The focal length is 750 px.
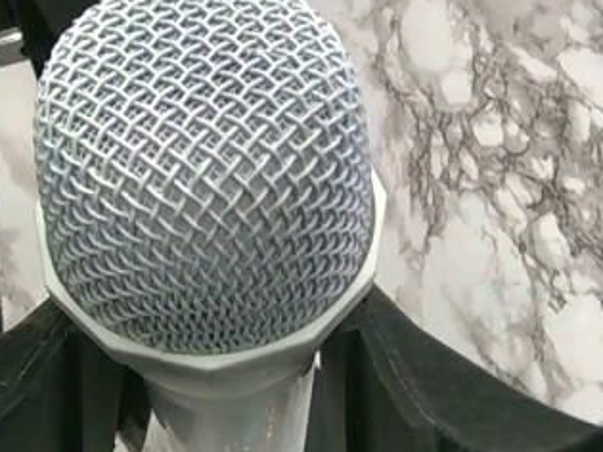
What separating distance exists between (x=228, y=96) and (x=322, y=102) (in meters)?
0.011

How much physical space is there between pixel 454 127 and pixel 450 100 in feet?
0.078

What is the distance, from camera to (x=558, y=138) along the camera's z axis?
54.7 cm

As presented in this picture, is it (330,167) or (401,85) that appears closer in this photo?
(330,167)

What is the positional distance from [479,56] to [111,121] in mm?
538

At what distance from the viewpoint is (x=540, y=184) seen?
0.531m

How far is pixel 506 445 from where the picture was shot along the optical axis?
2.49 inches

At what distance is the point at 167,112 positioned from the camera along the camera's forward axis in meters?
0.078

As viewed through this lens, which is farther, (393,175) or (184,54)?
(393,175)

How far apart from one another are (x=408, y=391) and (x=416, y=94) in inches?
19.68

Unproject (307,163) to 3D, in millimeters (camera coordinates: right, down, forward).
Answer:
(1, -7, 82)

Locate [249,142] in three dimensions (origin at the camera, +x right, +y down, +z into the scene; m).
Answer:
(-0.006, -0.009, 0.078)

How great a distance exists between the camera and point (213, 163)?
7.8cm

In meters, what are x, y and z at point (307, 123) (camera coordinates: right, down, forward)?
(0.001, -0.011, 0.081)

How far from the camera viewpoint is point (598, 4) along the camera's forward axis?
60.0 cm

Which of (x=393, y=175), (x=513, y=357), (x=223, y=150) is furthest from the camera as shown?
(x=393, y=175)

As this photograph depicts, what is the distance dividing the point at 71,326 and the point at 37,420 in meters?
0.021

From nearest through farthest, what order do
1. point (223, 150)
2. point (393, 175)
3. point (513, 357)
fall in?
1. point (223, 150)
2. point (513, 357)
3. point (393, 175)

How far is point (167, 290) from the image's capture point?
83 mm

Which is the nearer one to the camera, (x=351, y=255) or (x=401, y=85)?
(x=351, y=255)

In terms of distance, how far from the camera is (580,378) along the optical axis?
0.474 metres

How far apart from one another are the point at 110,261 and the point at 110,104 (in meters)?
0.017

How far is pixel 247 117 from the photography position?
79 mm
